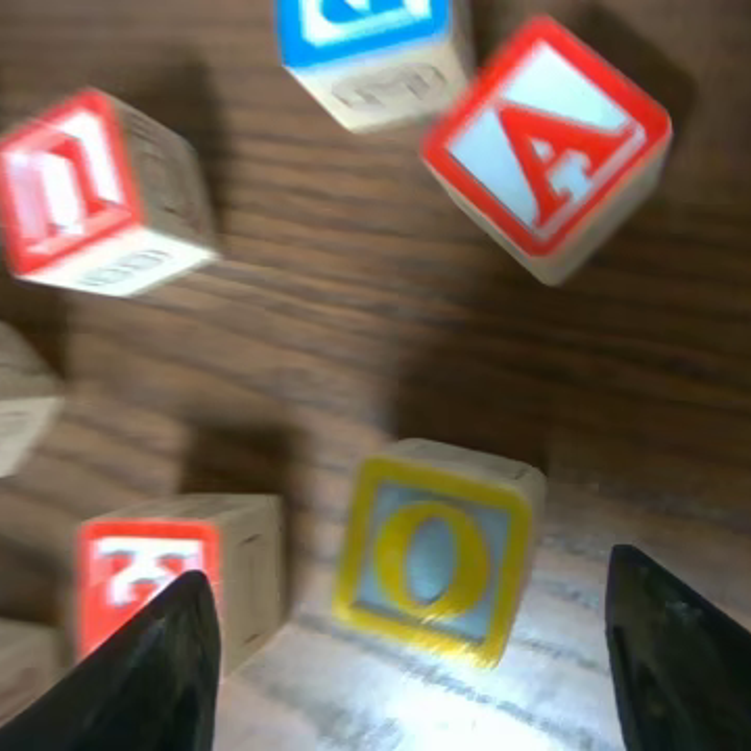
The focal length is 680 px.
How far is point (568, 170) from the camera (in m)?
0.105
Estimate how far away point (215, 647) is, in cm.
9.6
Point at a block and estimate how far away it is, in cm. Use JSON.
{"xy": [545, 153], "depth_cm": 10.6}
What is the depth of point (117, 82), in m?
0.165
